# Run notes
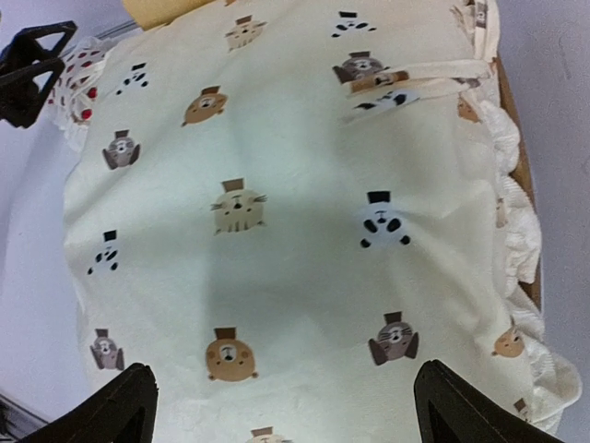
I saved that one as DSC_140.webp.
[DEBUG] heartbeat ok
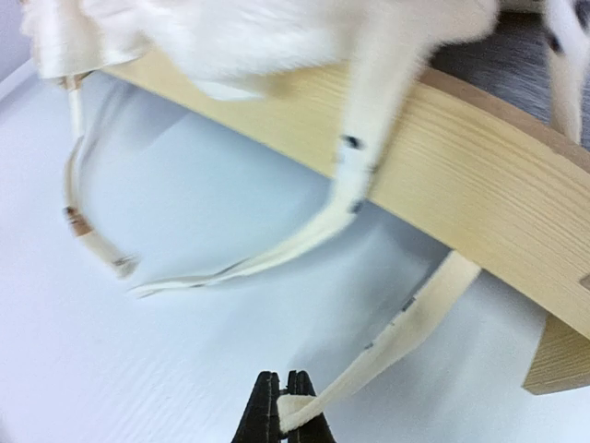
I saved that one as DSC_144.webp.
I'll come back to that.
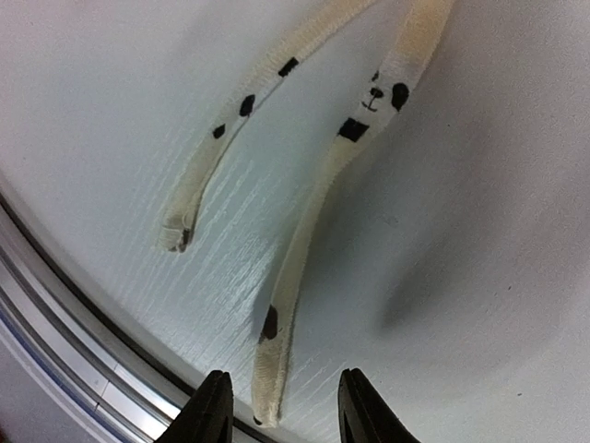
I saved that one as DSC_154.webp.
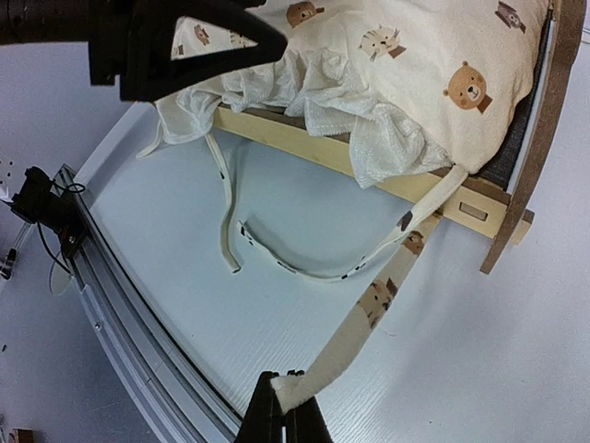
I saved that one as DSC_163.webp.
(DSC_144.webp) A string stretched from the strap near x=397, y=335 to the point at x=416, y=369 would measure 34 millimetres.
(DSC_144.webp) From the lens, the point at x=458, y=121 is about 66 millimetres away.
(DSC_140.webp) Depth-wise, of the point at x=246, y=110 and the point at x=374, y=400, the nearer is the point at x=374, y=400.
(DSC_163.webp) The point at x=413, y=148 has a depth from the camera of 179 millimetres.
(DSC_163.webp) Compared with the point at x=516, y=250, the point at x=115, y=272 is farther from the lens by 173 millimetres.
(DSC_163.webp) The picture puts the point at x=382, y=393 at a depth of 230 millimetres.
